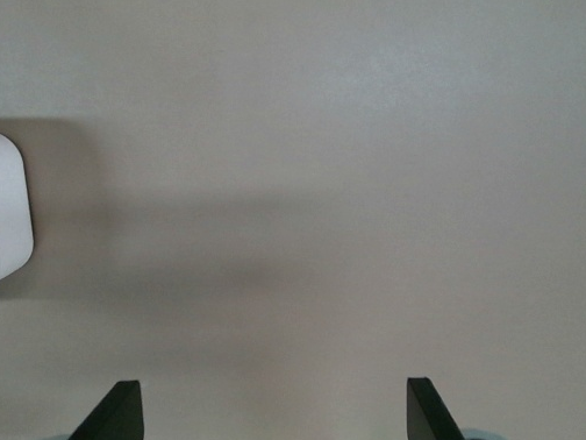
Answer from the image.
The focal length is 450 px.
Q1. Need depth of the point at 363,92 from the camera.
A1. I'd say 574 mm.

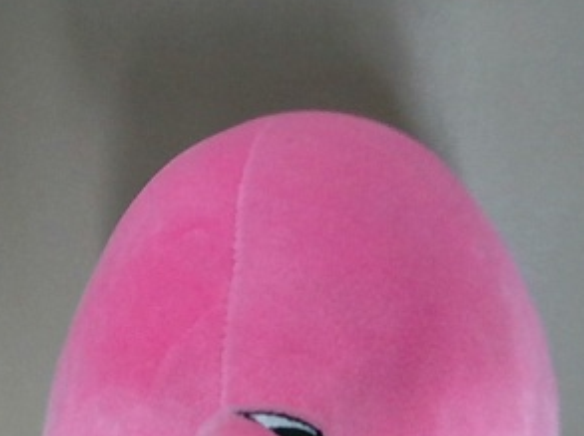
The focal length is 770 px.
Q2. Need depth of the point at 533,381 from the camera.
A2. I'd say 207 mm.

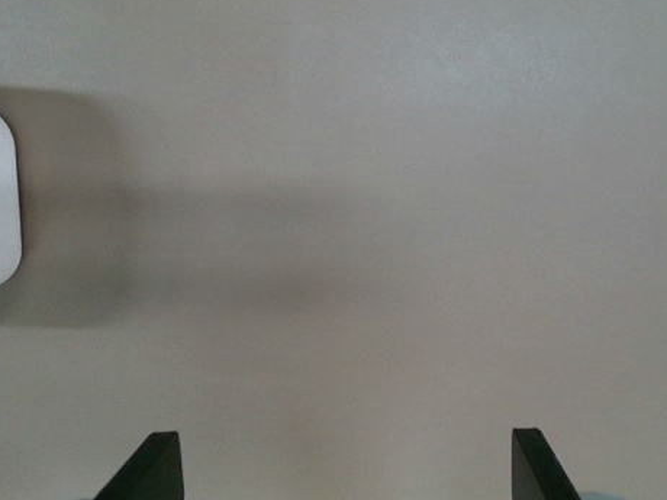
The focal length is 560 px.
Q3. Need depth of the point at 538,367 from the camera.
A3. I'd say 619 mm.

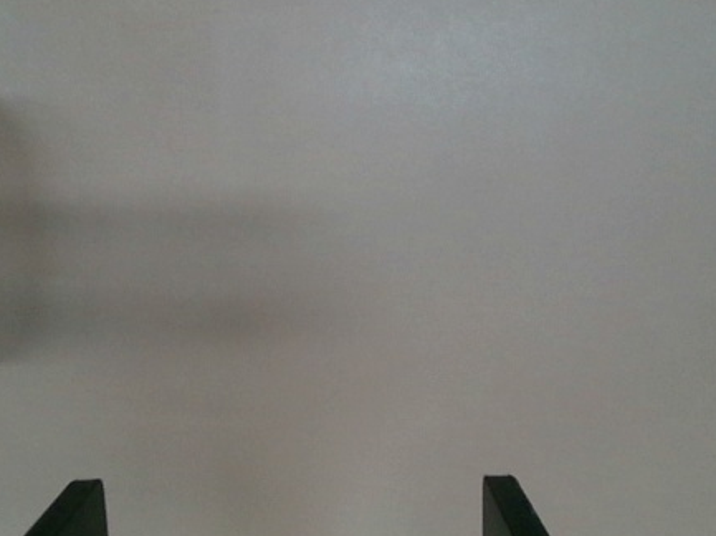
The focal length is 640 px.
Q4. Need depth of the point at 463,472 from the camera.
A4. I'd say 658 mm.

